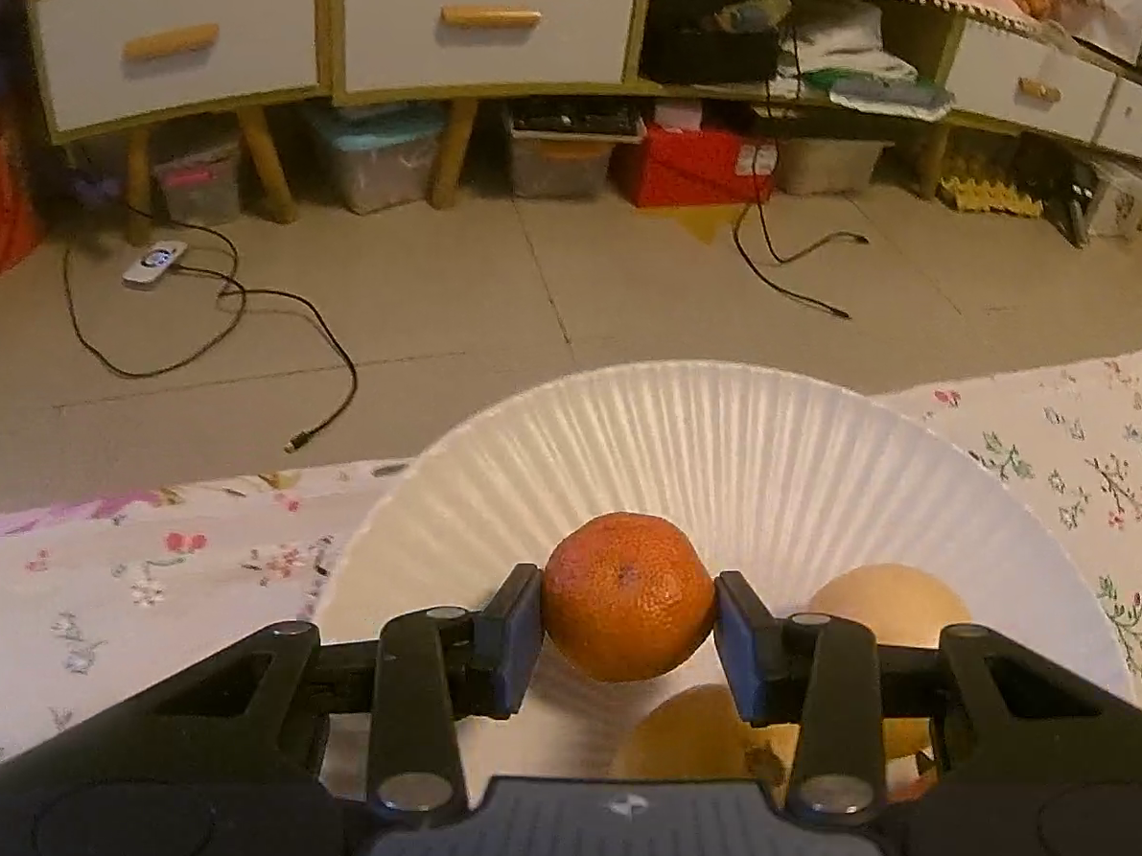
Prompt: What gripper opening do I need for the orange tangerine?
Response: 3.5 cm

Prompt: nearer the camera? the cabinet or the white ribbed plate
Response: The white ribbed plate

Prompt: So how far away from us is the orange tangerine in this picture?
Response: 13.7 cm

